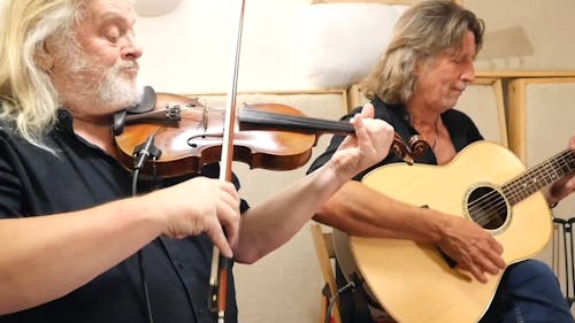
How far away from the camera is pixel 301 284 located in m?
2.07

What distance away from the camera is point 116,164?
3.32ft

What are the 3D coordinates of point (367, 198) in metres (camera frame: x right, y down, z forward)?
(0.21, 0.10, 1.47)

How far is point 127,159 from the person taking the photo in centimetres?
100

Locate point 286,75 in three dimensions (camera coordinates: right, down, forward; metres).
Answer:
(0.00, -0.34, 2.24)

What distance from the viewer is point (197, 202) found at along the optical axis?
73 centimetres

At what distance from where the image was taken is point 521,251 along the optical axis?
1.55 m

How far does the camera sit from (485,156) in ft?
5.56

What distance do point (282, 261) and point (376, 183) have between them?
2.13 feet

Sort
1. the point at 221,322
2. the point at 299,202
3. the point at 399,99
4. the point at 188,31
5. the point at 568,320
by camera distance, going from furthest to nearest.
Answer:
the point at 188,31 > the point at 399,99 > the point at 568,320 > the point at 299,202 > the point at 221,322

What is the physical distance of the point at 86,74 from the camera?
1.05 meters

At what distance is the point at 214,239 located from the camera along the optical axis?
73 centimetres

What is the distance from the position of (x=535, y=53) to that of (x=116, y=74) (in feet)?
6.73

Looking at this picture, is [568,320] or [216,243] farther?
[568,320]

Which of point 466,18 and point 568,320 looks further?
point 466,18

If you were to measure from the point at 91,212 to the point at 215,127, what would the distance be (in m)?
0.46

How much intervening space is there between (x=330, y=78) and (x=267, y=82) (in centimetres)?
25

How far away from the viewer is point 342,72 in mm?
2175

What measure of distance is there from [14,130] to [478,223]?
1.23 meters

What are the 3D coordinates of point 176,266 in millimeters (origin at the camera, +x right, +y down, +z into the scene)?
(-191, 180, 970)

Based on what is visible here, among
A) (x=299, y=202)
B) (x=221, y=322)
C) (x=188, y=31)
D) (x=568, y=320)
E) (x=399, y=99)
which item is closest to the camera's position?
(x=221, y=322)

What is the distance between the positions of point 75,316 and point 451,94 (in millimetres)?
1352

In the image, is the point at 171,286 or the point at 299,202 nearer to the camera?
the point at 171,286
